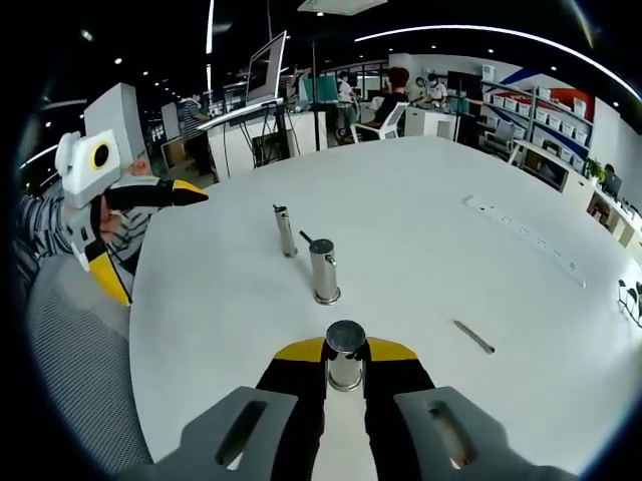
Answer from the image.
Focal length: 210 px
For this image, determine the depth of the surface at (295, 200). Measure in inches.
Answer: 14.2 inches.
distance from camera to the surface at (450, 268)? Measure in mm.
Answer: 224 millimeters.
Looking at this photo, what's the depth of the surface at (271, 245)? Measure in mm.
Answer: 273 millimeters.
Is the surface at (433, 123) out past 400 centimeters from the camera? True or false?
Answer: False.
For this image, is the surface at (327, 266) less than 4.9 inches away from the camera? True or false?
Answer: False.
